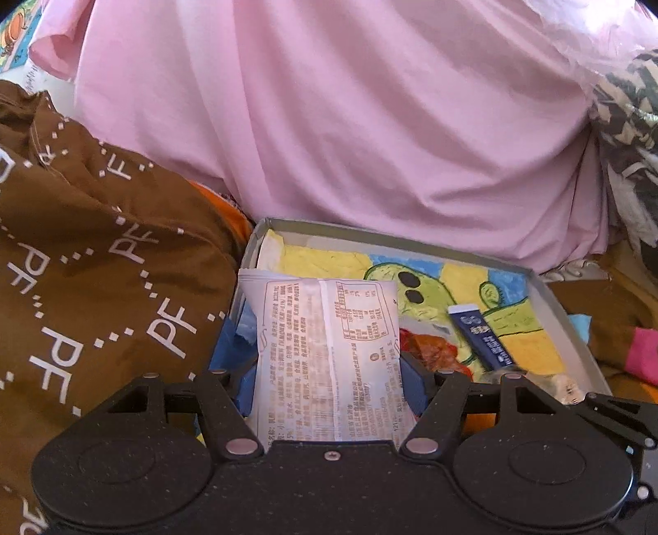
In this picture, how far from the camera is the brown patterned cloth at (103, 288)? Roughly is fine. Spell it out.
fourteen centimetres
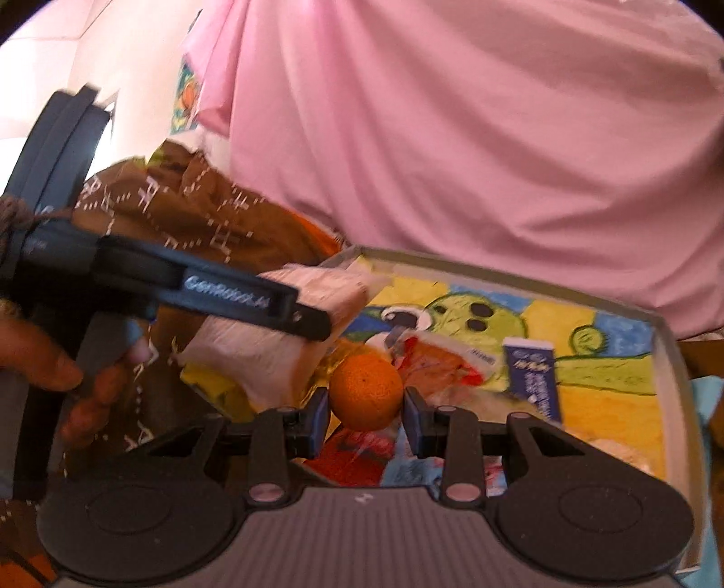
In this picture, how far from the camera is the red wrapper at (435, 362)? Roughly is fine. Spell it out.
twenty-three centimetres
